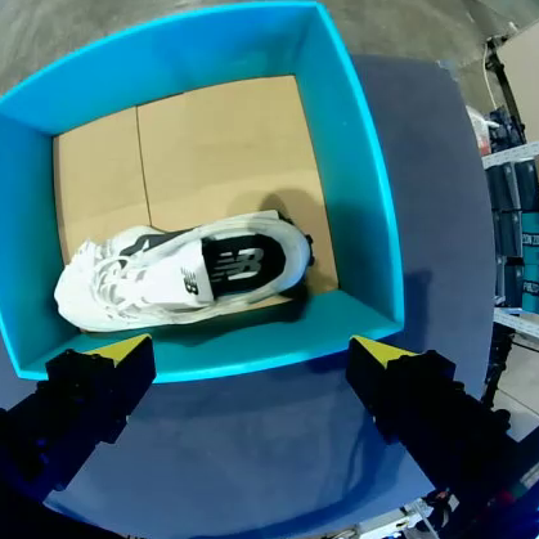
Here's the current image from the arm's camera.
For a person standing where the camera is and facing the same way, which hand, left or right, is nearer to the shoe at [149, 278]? left
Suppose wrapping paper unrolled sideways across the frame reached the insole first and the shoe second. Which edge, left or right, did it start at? right
